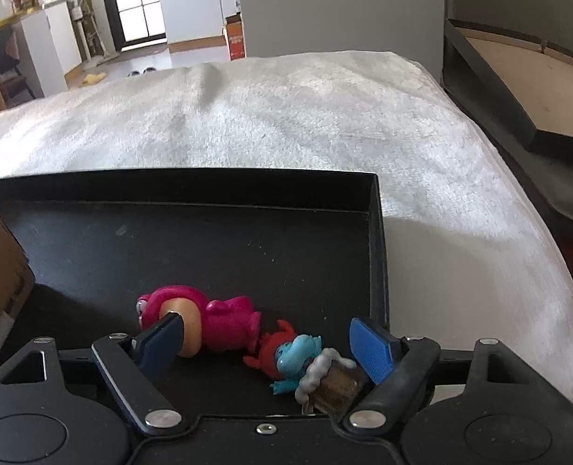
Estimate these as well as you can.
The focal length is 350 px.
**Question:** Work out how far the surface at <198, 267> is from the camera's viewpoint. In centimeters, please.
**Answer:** 21.2 cm

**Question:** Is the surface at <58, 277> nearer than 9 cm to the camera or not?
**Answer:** nope

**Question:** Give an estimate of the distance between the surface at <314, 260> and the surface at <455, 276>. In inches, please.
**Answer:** 3.5 in

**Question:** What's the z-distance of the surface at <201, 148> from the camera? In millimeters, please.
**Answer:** 338 mm

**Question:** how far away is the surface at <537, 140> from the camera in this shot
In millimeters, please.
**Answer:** 307 mm

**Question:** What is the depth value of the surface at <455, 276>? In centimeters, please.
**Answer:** 19.4 cm

